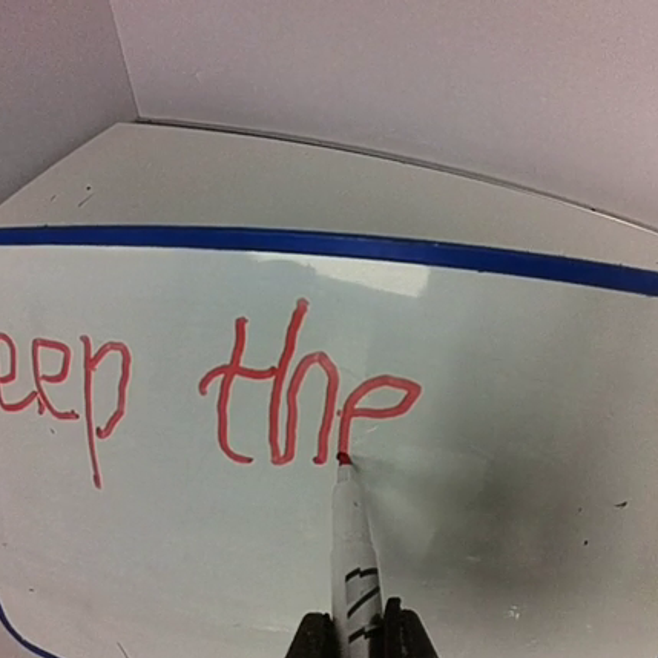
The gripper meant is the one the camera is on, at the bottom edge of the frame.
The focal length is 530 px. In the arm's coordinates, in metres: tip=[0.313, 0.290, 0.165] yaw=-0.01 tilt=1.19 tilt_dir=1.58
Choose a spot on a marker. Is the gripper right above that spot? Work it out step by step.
Marker: at (352, 536)
Where the gripper would land: (369, 634)
Error right in the picture ≈ -0.004 m
Error up in the picture ≈ 0.025 m
Picture right, in the arm's axes = (cos(yaw), sin(yaw)) = (cos(-0.01), sin(-0.01)) = (1.000, -0.010)
Picture up, in the arm's axes = (-sin(yaw), cos(yaw)) = (0.010, 1.000)
Move = error right · picture right + error up · picture up = -0.004 · (1.000, -0.010) + 0.025 · (0.010, 1.000) = (-0.004, 0.025) m
Goal = tip + move = (0.313, 0.290) + (-0.004, 0.025) = (0.309, 0.315) m
Length of the move = √((-0.004)² + 0.025²) = 0.025 m
Lined up (within 0.02 m)? 0.025 ≥ 0.02, so no
